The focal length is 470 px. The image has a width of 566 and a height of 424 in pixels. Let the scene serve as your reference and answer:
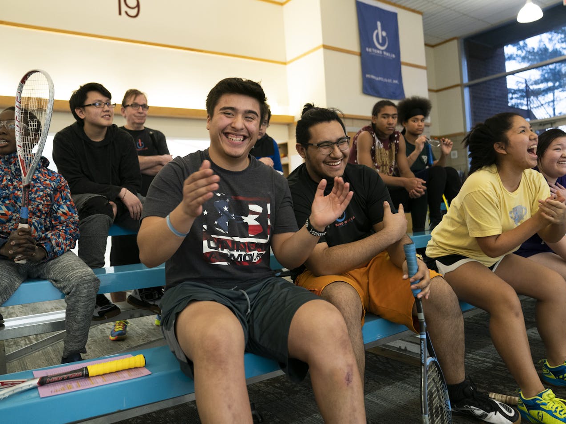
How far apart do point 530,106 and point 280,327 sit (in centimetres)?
886

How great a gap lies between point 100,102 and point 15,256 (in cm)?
109

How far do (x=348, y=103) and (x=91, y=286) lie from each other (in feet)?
17.9

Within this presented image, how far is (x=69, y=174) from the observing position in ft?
8.32

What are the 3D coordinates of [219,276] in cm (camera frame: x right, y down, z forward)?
(-20, 20, 147)

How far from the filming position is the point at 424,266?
1.58m

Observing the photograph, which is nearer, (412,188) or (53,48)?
(412,188)

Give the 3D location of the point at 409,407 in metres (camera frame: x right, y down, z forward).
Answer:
(0.51, 0.80, 1.89)

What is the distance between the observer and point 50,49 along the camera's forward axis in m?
5.14

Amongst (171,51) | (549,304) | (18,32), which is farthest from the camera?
(171,51)

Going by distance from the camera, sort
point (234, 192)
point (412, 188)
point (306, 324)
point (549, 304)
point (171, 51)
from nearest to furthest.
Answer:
point (306, 324) < point (234, 192) < point (549, 304) < point (412, 188) < point (171, 51)

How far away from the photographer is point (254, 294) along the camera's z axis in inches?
58.4

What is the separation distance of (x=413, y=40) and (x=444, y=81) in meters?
2.32

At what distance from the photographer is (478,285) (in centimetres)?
187

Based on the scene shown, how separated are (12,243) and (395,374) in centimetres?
177

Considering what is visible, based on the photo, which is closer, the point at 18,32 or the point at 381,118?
the point at 381,118

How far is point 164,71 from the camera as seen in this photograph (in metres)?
5.83

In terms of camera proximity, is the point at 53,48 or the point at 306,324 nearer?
the point at 306,324

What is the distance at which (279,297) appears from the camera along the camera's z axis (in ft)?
4.69

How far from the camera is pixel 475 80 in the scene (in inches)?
361

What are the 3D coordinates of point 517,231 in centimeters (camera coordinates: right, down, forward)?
(92, 8, 180)

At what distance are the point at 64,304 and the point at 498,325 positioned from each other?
3.69 meters

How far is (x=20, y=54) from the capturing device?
4.98m
